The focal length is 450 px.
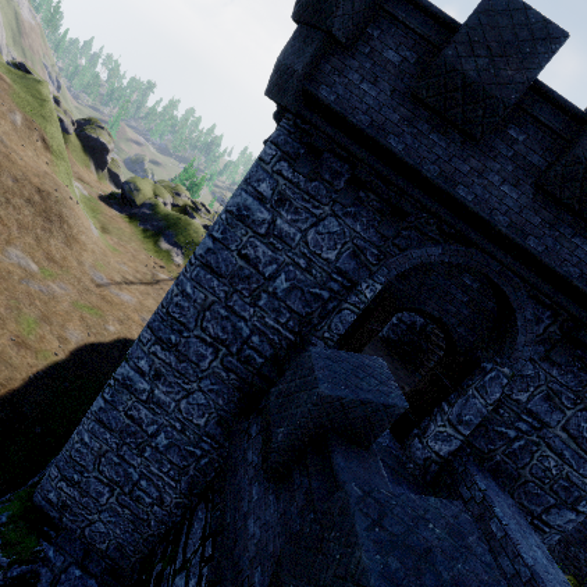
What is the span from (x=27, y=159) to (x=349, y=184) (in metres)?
29.5

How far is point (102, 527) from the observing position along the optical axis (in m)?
11.5

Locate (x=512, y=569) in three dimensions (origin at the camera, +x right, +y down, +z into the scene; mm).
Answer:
(3505, 4480, 7734)

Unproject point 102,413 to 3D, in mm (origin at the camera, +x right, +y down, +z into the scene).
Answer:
(-4755, 2969, 10623)

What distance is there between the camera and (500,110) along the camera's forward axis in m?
7.31

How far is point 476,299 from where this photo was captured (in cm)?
1016

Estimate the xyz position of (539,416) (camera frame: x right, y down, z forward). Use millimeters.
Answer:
(4799, 2429, 9428)

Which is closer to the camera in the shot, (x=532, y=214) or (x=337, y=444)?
(x=337, y=444)

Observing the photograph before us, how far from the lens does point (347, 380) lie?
271 inches

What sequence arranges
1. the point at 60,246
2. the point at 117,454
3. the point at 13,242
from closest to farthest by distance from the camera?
the point at 117,454
the point at 13,242
the point at 60,246

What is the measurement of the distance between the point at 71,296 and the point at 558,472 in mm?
22890

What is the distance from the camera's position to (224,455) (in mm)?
10498

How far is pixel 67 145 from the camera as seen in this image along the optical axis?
51962 mm

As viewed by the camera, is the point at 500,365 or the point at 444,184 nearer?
the point at 444,184

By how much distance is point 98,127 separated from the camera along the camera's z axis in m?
58.0

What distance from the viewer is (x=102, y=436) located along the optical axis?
1078 centimetres

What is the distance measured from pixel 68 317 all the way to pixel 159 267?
1450 cm

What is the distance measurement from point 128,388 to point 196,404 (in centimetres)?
172

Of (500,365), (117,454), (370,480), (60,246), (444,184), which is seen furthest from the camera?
(60,246)

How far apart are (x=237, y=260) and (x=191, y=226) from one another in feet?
119

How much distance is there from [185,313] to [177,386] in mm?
1794

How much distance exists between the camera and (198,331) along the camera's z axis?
9807 millimetres
